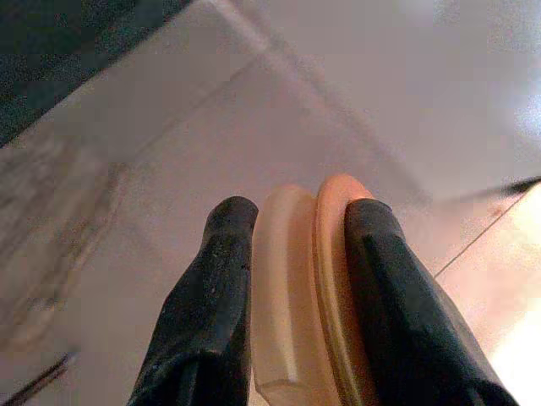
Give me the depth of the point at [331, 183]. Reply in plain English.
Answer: Depth: 10.5 cm.
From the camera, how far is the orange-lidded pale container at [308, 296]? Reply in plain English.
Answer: The camera is 7.4 cm from the orange-lidded pale container at [308, 296].
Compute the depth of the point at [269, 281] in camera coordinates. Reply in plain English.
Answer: Close to 7.6 cm.
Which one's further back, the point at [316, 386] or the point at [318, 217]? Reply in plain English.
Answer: The point at [318, 217] sits farther back.
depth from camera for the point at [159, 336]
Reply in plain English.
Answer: 5.8 cm.
